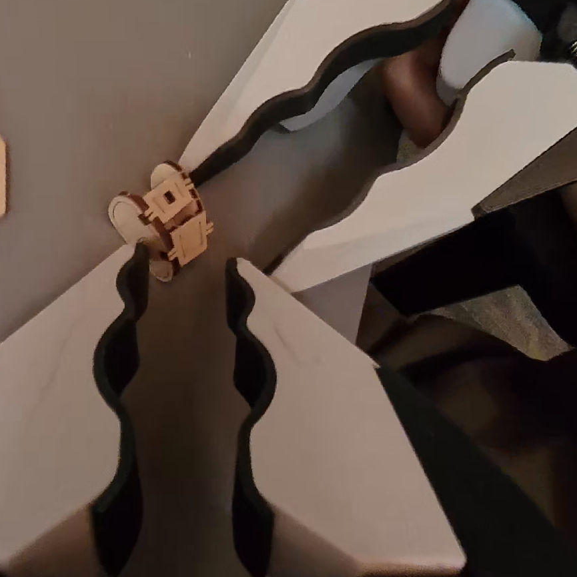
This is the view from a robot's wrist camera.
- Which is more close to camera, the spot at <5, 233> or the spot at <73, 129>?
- the spot at <5, 233>
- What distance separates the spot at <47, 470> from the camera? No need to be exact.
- 7 centimetres
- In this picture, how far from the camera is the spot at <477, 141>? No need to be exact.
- 15 centimetres
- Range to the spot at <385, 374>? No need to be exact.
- 10 centimetres
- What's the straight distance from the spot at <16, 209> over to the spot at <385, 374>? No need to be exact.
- 10 centimetres
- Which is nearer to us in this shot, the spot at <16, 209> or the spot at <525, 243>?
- the spot at <16, 209>
